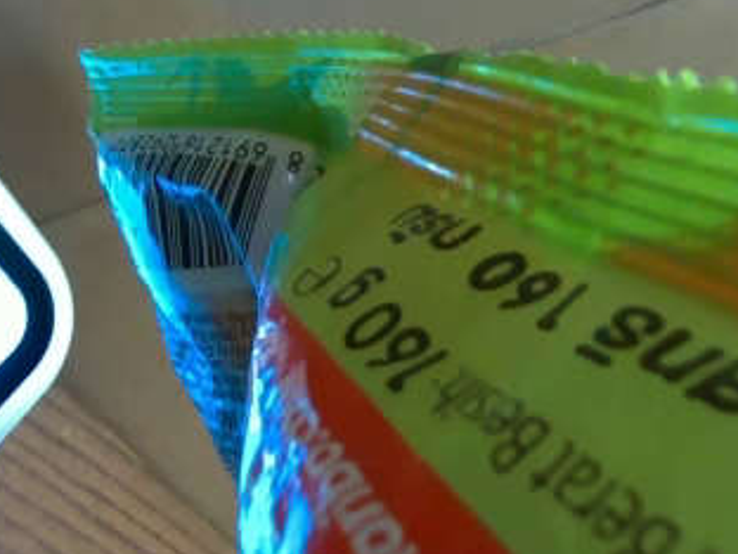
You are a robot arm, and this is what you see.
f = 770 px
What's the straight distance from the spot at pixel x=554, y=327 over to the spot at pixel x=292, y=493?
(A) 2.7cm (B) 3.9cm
A
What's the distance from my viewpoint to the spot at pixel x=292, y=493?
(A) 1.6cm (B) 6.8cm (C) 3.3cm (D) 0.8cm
B
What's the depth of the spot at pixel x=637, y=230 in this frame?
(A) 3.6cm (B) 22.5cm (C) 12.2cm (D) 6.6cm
D
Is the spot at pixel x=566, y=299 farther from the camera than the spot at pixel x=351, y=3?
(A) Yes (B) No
B
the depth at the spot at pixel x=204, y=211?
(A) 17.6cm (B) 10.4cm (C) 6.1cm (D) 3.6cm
B
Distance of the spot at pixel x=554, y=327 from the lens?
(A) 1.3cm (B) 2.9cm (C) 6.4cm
C
